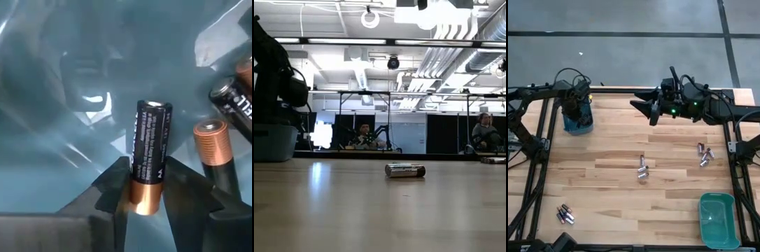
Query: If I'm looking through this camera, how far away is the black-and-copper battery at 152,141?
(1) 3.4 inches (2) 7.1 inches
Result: (1) 3.4 inches
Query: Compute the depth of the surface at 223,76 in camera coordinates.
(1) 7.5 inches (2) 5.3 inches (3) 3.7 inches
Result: (3) 3.7 inches
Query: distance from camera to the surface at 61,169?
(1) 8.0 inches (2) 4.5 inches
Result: (2) 4.5 inches
